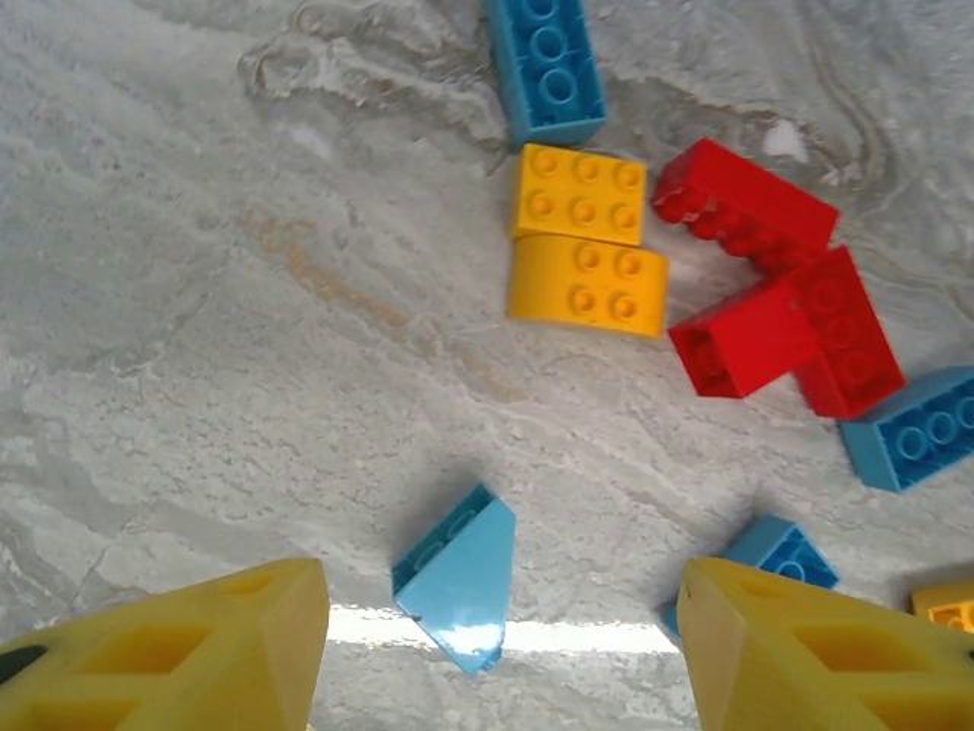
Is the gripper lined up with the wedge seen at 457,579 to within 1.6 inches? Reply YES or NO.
NO
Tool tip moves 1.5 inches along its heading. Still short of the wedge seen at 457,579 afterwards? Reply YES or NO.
YES
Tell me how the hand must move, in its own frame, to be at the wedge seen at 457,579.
left: 0.6 inches / down: 3.0 inches / forward: 3.1 inches
